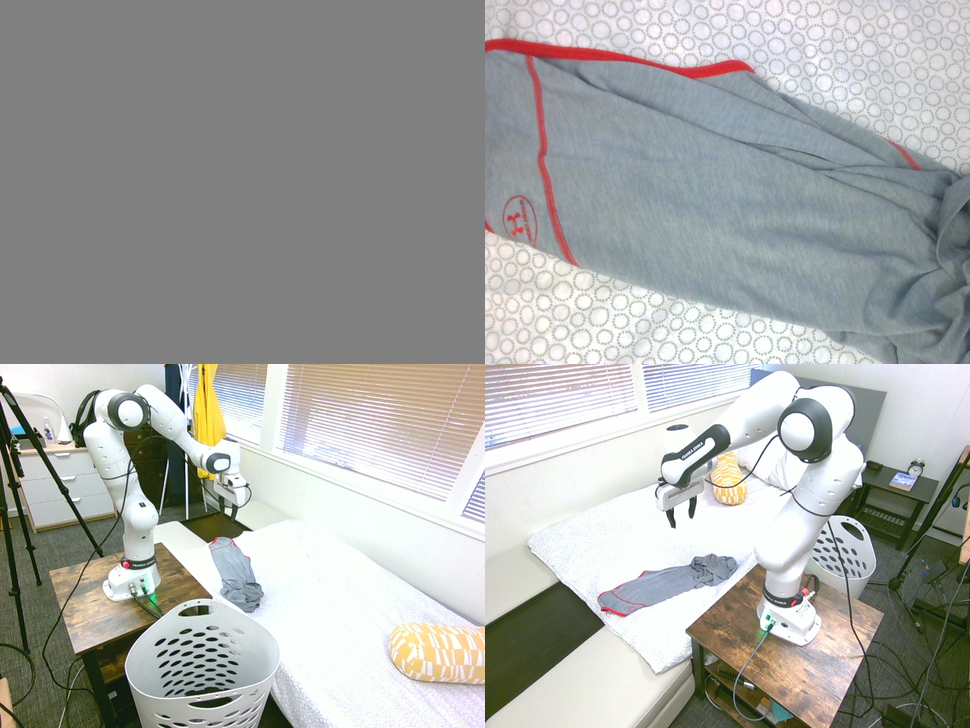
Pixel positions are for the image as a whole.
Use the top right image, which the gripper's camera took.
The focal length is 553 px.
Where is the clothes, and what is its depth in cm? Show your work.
Position in the image: (742, 221)
Opposite edges: (733, 309), (816, 108)
Size in the image = √((816 − 733)² + (309 − 108)²) = 217 px
Actual size ≈ 19.9 cm
Depth = focal length × actual size / size in the image = 553 × 19.9 / 217 = 50.7 cm
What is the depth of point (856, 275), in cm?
49.0
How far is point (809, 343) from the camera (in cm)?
50.9
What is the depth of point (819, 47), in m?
0.54
